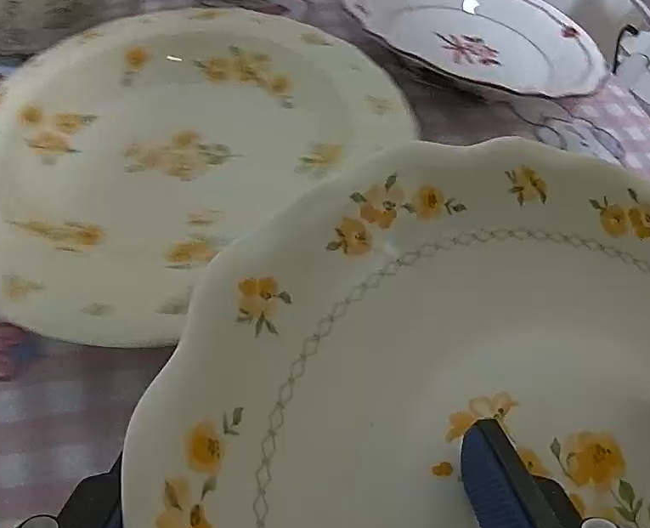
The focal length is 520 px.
Input: From this vantage point, how far off is the spot at (568, 93)? Roughly is fine.
Output: approximately 258 millimeters
Input: Which is further into the scene, the spot at (180, 31) or the spot at (276, 221)?
Output: the spot at (180, 31)
Input: Say how much deeper the spot at (14, 378) sits than the spot at (415, 440). Roughly is fine.
Output: approximately 45 millimeters
